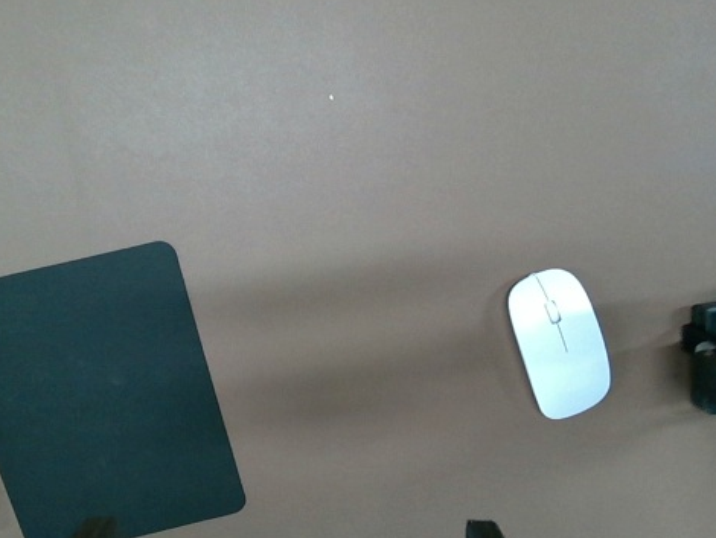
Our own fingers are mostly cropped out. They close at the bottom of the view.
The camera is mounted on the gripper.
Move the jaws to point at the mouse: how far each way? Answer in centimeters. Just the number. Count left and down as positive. (-16.4, -4.2)
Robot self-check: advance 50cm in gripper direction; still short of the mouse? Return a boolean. False
